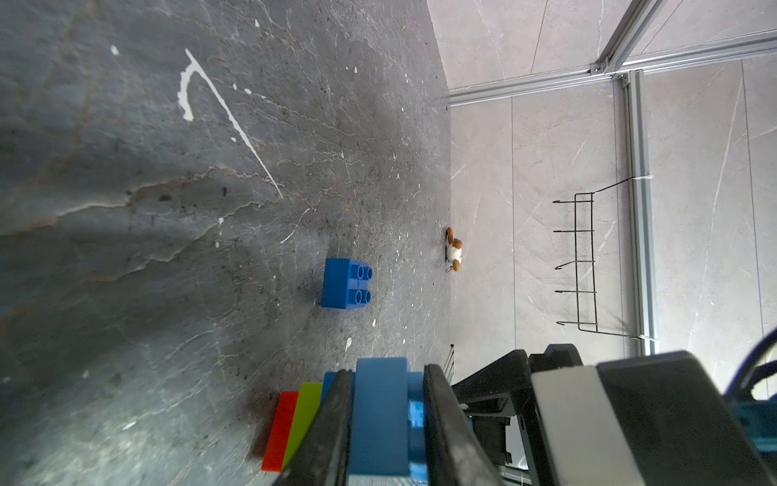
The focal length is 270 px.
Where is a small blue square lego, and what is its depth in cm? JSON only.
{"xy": [346, 274], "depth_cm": 18.4}
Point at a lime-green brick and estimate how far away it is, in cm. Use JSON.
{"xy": [308, 400], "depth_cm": 13.6}
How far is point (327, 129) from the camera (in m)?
0.193
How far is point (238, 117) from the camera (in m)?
0.125
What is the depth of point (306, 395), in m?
0.137
